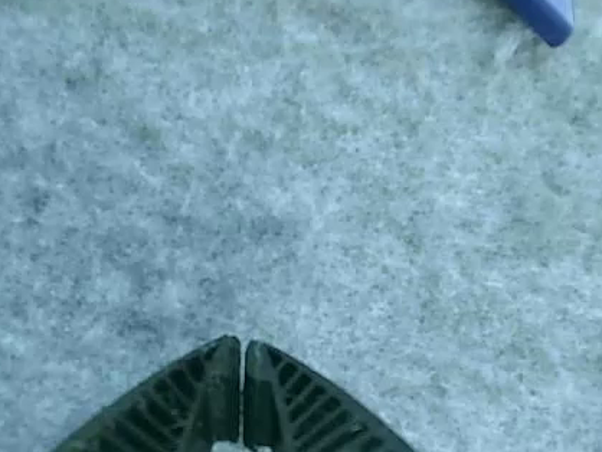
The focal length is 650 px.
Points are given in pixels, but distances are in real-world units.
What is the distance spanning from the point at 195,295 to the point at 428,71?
7.1 centimetres

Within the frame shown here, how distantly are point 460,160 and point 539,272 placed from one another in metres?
0.03

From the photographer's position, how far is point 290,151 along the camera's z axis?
0.14m

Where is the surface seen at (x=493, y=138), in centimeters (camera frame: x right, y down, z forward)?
(4.3, -1.9, 14.7)

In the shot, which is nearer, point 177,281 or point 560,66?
point 177,281

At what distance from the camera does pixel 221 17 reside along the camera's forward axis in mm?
139

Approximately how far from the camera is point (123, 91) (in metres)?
0.13

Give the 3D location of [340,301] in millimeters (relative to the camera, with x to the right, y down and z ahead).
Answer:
(8, 16, 136)

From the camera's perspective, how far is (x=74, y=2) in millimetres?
134

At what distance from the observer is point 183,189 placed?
0.437 feet

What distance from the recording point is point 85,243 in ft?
0.42

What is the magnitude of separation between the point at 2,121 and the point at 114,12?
0.106ft

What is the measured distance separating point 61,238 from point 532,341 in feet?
0.33

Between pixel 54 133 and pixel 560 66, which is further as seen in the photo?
pixel 560 66

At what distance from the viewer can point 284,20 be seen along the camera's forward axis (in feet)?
0.46

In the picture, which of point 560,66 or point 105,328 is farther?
point 560,66

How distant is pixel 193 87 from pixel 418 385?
7.9 centimetres

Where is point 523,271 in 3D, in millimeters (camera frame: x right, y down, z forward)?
(49, 10, 144)

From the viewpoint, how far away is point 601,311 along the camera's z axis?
0.481 ft

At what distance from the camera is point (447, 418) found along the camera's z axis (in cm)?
13.8

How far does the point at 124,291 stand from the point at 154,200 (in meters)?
0.02
